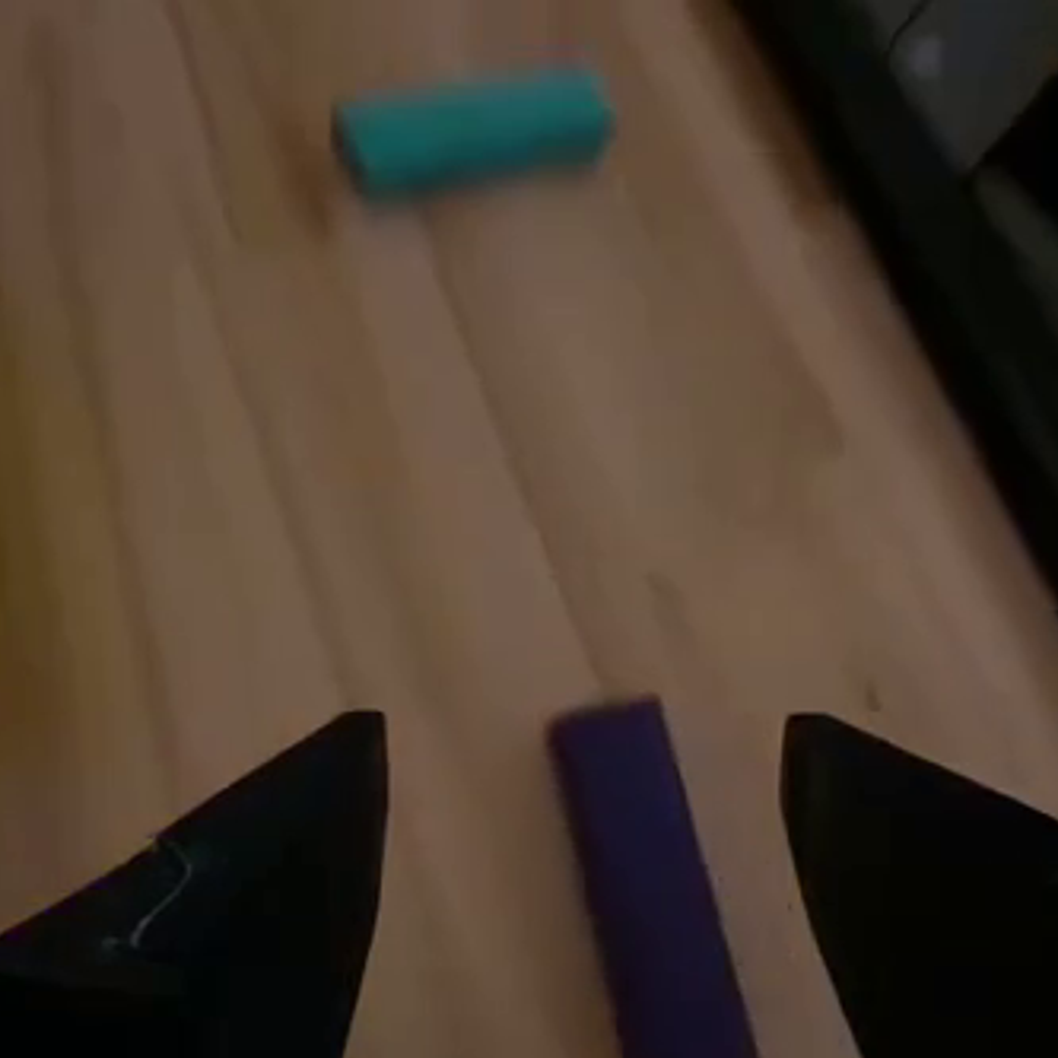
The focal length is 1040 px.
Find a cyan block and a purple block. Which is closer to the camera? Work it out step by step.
Cyan block: pixel (471, 128), depth ~ 27.8 cm
Purple block: pixel (649, 897), depth ~ 20.8 cm
Compare the depths: 20.8 < 27.8
Closer to the camera: purple block
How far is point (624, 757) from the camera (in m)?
0.220
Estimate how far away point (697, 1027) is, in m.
0.199
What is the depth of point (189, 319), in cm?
25.2
